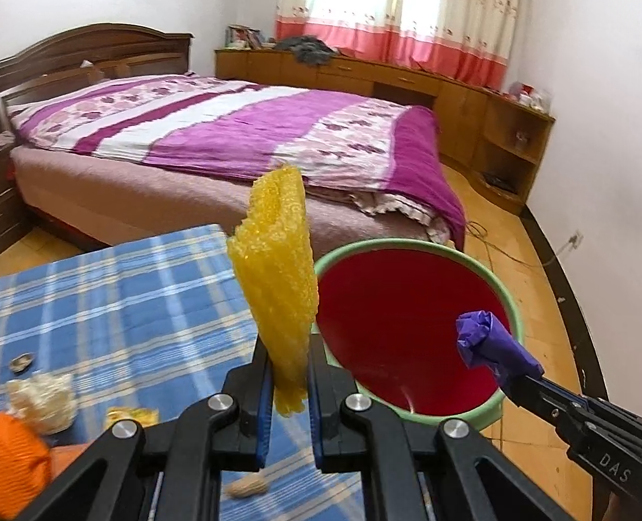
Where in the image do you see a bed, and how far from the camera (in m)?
(246, 137), 0.867 m

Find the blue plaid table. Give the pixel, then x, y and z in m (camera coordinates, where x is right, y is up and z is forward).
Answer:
[92, 322], at (-0.232, -0.064, 0.258)

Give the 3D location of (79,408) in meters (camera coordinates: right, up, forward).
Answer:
(-0.198, -0.125, 0.184)

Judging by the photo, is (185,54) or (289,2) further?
(289,2)

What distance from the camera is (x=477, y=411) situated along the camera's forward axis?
224 mm

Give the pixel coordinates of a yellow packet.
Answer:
(133, 417)

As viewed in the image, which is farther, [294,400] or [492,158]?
[492,158]

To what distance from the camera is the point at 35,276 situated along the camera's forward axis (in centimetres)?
28.1

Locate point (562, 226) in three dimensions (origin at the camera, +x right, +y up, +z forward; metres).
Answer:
(1.401, 0.192, 1.426)

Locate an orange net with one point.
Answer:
(10,461)

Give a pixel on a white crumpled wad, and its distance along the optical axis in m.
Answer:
[43, 396], 0.140 m

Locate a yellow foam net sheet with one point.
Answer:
(280, 270)

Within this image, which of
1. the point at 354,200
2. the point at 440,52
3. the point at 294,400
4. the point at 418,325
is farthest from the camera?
the point at 440,52

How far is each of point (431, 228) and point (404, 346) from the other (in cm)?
30.4

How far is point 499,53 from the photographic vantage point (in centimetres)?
224.0

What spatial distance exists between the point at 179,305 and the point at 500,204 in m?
2.410

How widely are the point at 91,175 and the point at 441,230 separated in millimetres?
1054

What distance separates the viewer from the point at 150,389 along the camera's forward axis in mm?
220

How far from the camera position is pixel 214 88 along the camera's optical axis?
6.080ft

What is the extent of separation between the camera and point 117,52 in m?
1.570

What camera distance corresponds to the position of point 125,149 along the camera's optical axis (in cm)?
86.3

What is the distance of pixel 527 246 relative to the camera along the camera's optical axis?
172.7cm

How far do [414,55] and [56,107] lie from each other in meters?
3.018
